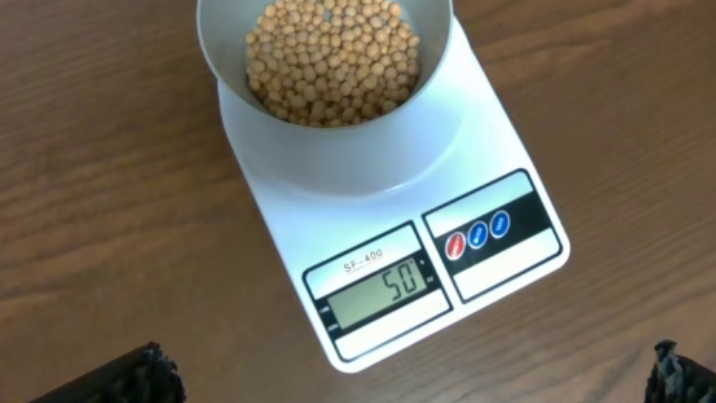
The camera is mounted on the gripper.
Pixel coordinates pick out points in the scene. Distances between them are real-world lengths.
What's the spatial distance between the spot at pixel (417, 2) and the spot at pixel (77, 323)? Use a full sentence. As the crow flies, the spot at pixel (417, 2) to the spot at pixel (77, 323) is 0.259 m.
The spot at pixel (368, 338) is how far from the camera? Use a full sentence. The spot at pixel (368, 338) has a depth from the camera of 0.274 m.
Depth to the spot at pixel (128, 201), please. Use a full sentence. The spot at pixel (128, 201) sits 0.311 m from the camera.
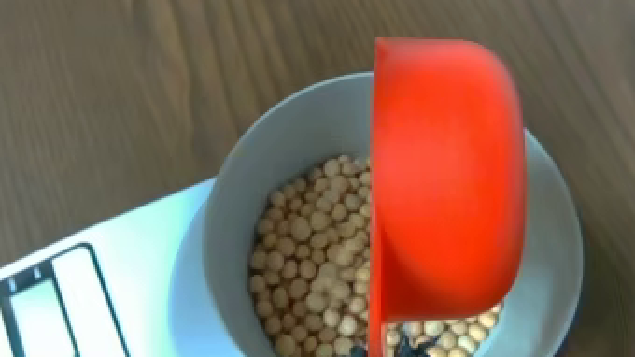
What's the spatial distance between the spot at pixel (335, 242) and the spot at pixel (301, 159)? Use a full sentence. As the crow flies, the spot at pixel (335, 242) to the spot at pixel (301, 159) is 0.034 m.
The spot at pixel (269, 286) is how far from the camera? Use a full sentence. The spot at pixel (269, 286) has a depth from the camera of 0.219 m.
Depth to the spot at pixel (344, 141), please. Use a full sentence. The spot at pixel (344, 141) sits 0.237 m from the camera.
